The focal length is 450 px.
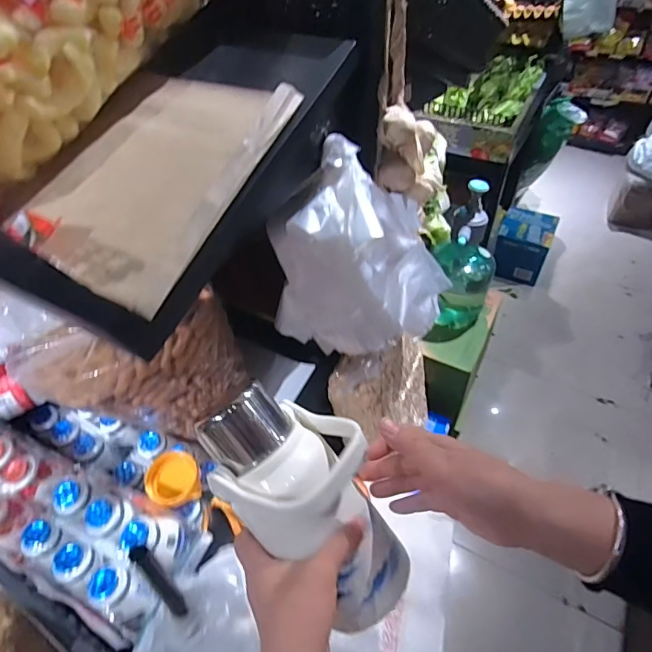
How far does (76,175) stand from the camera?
467 millimetres

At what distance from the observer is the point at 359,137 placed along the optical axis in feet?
1.940

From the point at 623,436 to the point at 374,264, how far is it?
1.526 meters

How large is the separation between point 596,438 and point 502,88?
1.433m

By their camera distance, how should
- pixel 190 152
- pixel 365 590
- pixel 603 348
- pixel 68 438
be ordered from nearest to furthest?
pixel 365 590 → pixel 190 152 → pixel 68 438 → pixel 603 348

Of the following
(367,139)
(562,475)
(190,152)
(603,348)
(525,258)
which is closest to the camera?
(190,152)

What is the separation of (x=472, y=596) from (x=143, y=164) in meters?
1.347

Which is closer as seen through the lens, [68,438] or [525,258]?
[68,438]

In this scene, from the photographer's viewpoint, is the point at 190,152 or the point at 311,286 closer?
the point at 190,152

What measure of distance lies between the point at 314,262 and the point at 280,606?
0.387m

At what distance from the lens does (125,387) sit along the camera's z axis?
59.8 cm

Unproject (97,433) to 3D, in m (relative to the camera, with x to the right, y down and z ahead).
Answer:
(-0.362, 0.171, 0.719)

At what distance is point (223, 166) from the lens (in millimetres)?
407

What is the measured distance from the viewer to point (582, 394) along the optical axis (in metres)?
1.782

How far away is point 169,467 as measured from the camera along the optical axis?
2.128 feet

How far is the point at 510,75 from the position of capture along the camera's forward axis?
1.876 metres

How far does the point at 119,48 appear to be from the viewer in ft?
1.504

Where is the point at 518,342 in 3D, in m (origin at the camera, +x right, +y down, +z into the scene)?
(0.842, 0.073, 1.981)

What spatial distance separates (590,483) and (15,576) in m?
1.689

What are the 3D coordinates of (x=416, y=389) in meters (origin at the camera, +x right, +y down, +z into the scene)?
(0.182, 0.128, 0.910)

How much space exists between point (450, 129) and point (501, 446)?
4.145 ft

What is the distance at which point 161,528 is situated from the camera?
0.527m

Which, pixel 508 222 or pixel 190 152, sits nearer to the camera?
pixel 190 152
